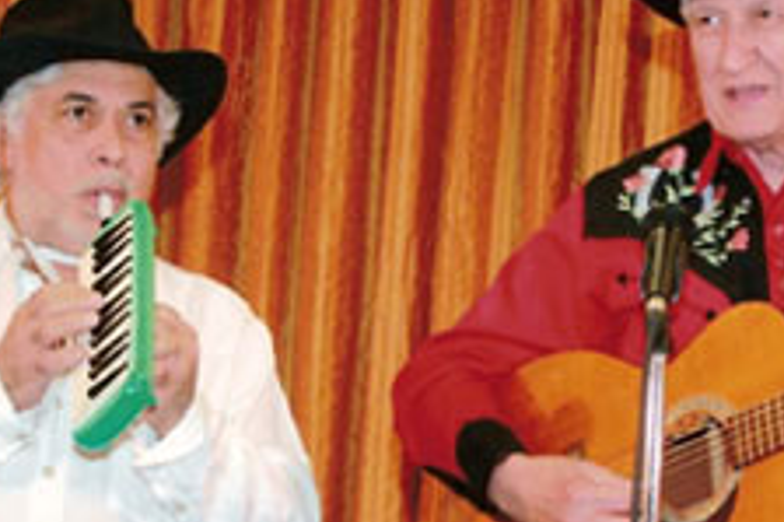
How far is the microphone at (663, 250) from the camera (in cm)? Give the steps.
Opposite edges: (670, 204), (662, 304)
True span parallel to the image plane ≈ 12.9 cm
Apparent span = √((670 - 662)² + (304 - 204)²) = 100 px
Focal length ≈ 1830 px
Depth = focal length × true span / apparent span = 1830 × 12.9 / 100 = 236.1 cm
